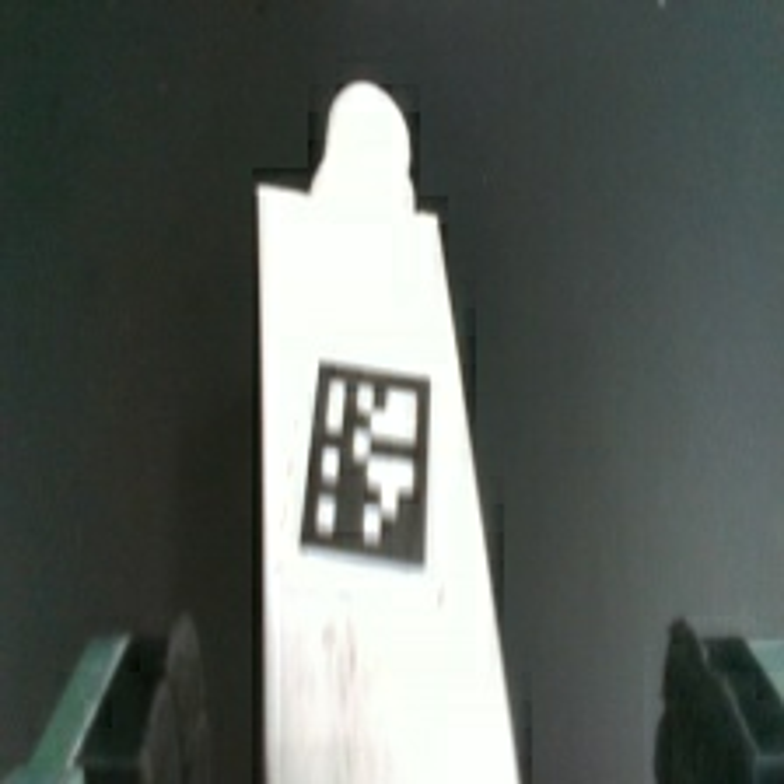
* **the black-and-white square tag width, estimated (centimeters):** 1.9
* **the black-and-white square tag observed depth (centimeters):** 8.8
